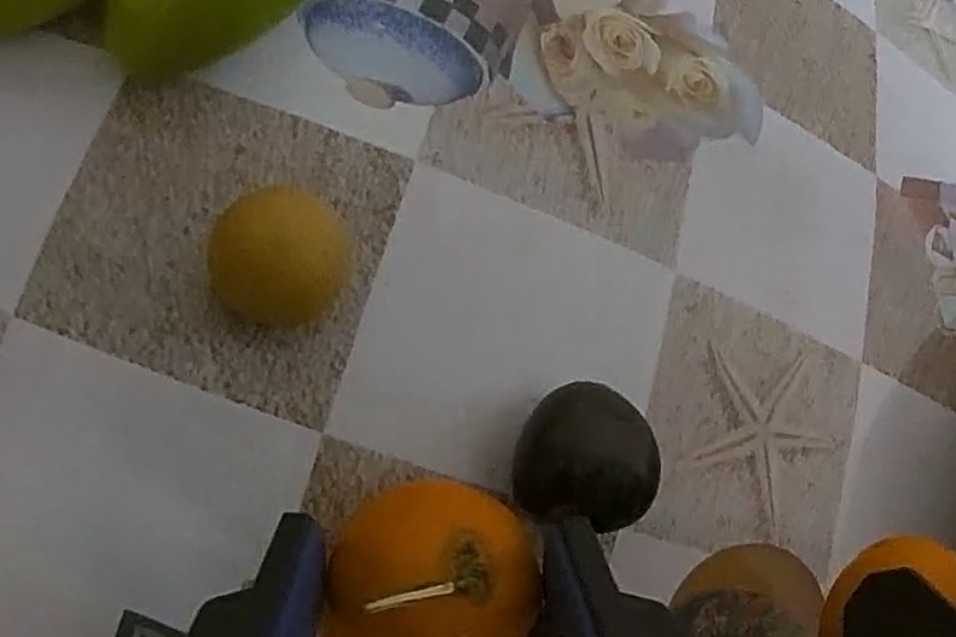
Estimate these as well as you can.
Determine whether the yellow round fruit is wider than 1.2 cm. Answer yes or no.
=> yes
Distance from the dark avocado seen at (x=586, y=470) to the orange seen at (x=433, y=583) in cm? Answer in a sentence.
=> The segment joining the orange and the dark avocado has a length of 3.8 cm.
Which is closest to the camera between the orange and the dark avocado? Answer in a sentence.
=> Looking at the orange and the dark avocado, what sits nearer the lens is the orange.
